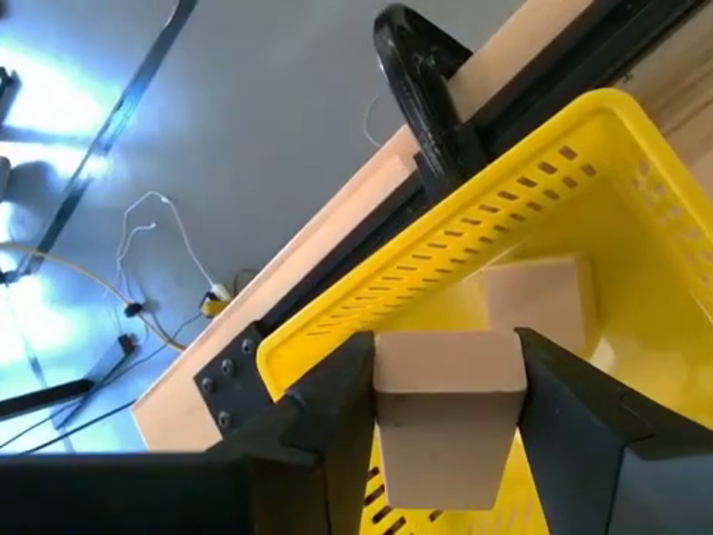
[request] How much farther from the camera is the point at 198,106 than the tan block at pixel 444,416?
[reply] The gap is 145.2cm.
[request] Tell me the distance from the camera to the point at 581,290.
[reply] The camera is 14.4cm from the point at 581,290.
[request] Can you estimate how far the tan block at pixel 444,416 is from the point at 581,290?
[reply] They're about 7.5cm apart.
